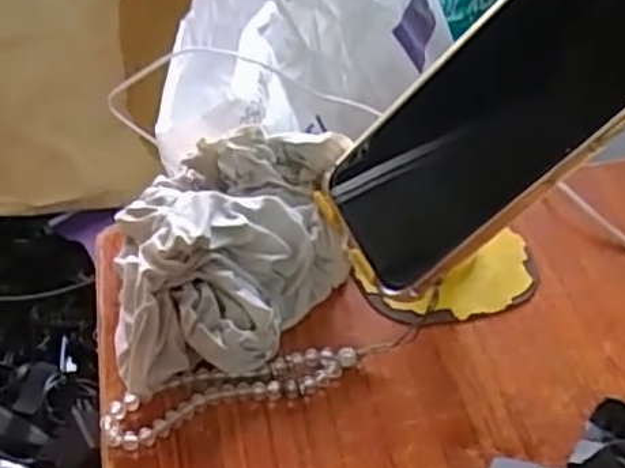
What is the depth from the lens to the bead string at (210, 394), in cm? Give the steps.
Opposite edges: (102, 434), (363, 350)
Actual span parallel to the image plane: about 12.1 cm
Span in pixels = sqrt((363 - 102)^2 + (434 - 350)^2) = 274 px
Focal length: about 770 px
Depth = focal length * actual span / span in pixels = 770 * 12.1 / 274 = 34.0 cm
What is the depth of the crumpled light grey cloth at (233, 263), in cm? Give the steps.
Opposite edges: (233, 129), (231, 377)
Actual span parallel to the image plane: about 11.8 cm
Span in pixels = sqrt((233 - 231)^2 + (377 - 129)^2) = 248 px
Depth = focal length * actual span / span in pixels = 770 * 11.8 / 248 = 36.6 cm
